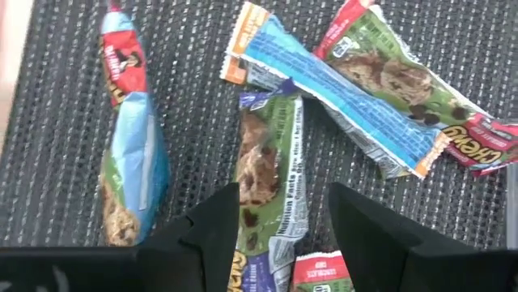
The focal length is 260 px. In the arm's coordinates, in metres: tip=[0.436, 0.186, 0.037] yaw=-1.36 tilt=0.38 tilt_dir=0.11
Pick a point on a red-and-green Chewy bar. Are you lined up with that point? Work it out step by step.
Red-and-green Chewy bar: at (397, 77)
Going straight down, the gripper lands at: (280, 186)
Gap right in the picture ≈ 0.062 m
Gap up in the picture ≈ 0.057 m
Picture right, in the arm's axes = (cos(yaw), sin(yaw)) = (cos(-1.36), sin(-1.36)) = (0.209, -0.978)
Picture up, in the arm's axes = (-sin(yaw), cos(yaw)) = (0.978, 0.209)
Move = gap right × picture right + gap up × picture up = 0.062 × (0.209, -0.978) + 0.057 × (0.978, 0.209) = (0.069, -0.049) m
New position = tip + move = (0.436, 0.186) + (0.069, -0.049) = (0.505, 0.137) m
Length of the move = √(0.069² + (-0.049)²) = 0.085 m
Lined up (within 0.02 m)? 0.085 ≥ 0.02, so no
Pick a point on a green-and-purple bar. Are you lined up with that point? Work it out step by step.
Green-and-purple bar: at (271, 178)
Going straight down, the gripper lands at: (280, 186)
Gap right in the picture ≈ -0.005 m
Gap up in the picture ≈ 0.004 m
Picture right, in the arm's axes = (cos(yaw), sin(yaw)) = (cos(-1.36), sin(-1.36)) = (0.209, -0.978)
Picture up, in the arm's axes = (-sin(yaw), cos(yaw)) = (0.978, 0.209)
Move = gap right × picture right + gap up × picture up = -0.005 × (0.209, -0.978) + 0.004 × (0.978, 0.209) = (0.003, 0.006) m
New position = tip + move = (0.436, 0.186) + (0.003, 0.006) = (0.439, 0.192) m
Length of the move = √(0.003² + 0.006²) = 0.007 m
Lined up (within 0.02 m)? 0.007 < 0.02, so yes
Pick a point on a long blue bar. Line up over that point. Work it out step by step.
Long blue bar: at (340, 96)
Going straight down, the gripper lands at: (280, 186)
Gap right in the picture ≈ 0.029 m
Gap up in the picture ≈ 0.045 m
Picture right, in the arm's axes = (cos(yaw), sin(yaw)) = (cos(-1.36), sin(-1.36)) = (0.209, -0.978)
Picture up, in the arm's axes = (-sin(yaw), cos(yaw)) = (0.978, 0.209)
Move = gap right × picture right + gap up × picture up = 0.029 × (0.209, -0.978) + 0.045 × (0.978, 0.209) = (0.050, -0.019) m
New position = tip + move = (0.436, 0.186) + (0.050, -0.019) = (0.486, 0.167) m
Length of the move = √(0.050² + (-0.019)²) = 0.053 m
Lined up before moving (within 0.02 m)? 0.053 ≥ 0.02, so no
